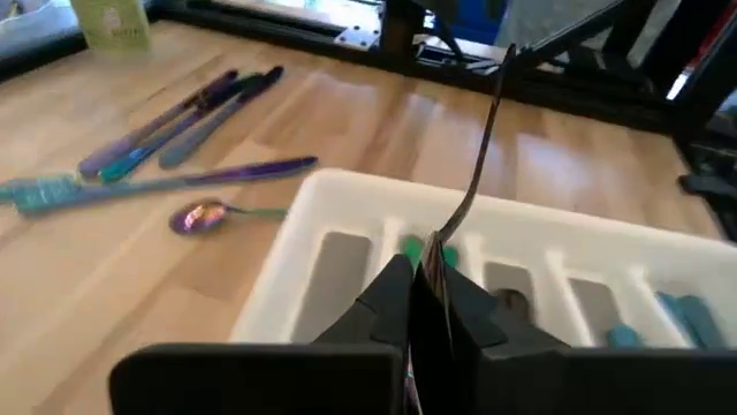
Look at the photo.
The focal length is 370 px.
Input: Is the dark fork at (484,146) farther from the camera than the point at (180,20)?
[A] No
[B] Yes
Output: A
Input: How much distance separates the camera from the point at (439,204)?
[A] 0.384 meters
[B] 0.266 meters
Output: B
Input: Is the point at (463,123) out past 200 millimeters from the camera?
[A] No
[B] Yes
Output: B
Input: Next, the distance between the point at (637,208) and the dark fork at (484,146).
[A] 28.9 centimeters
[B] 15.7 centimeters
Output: B
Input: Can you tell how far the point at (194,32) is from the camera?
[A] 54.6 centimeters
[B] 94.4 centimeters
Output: A
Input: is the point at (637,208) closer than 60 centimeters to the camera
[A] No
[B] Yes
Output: B
